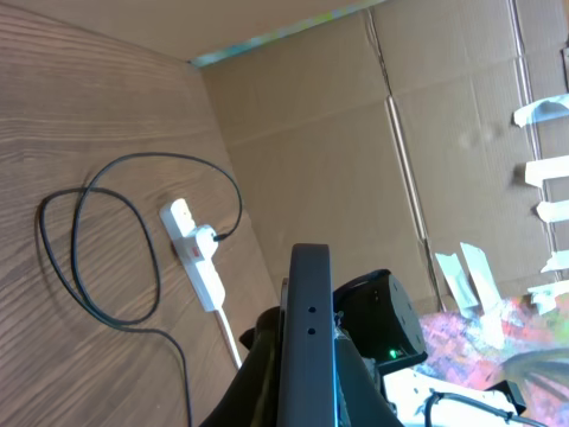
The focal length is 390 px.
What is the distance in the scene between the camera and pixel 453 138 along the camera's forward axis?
93.5 centimetres

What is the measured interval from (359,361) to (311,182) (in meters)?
0.957

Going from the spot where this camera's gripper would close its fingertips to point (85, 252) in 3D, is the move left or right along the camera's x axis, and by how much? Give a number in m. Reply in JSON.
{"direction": "left", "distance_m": 0.233}

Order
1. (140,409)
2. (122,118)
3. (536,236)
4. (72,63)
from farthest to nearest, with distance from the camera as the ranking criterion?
1. (536,236)
2. (122,118)
3. (72,63)
4. (140,409)

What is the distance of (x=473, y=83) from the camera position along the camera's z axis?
2.936 feet

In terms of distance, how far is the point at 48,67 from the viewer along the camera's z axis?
0.469 meters

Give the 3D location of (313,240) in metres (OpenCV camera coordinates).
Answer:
(0.080, 0.074, 1.065)

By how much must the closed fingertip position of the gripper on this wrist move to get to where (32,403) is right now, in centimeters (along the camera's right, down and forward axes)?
(-22.5, 13.6, 24.8)

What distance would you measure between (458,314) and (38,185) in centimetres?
104.0

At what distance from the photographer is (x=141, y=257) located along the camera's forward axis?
1.812 ft

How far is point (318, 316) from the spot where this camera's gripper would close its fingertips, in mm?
17

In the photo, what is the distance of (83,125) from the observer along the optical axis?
1.659 feet

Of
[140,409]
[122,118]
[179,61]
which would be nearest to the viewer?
[140,409]

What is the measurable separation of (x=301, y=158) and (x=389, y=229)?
30.0 centimetres

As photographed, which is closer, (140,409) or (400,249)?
(140,409)

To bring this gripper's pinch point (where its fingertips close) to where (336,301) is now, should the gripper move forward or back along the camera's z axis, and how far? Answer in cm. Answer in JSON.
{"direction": "forward", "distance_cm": 17.7}

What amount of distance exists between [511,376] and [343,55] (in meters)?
1.002

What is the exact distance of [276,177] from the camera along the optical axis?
1.036m

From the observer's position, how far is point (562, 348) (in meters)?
1.047

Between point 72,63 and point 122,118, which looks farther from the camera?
point 122,118

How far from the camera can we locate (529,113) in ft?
2.922

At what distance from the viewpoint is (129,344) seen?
48.2 centimetres

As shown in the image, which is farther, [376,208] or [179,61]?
[376,208]

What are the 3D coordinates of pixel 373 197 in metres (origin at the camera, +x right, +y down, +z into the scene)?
(0.234, -0.042, 1.007)

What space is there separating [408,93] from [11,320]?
2.901 ft

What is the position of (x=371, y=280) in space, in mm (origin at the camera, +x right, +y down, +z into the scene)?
(61, 47, 271)

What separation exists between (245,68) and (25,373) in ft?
2.712
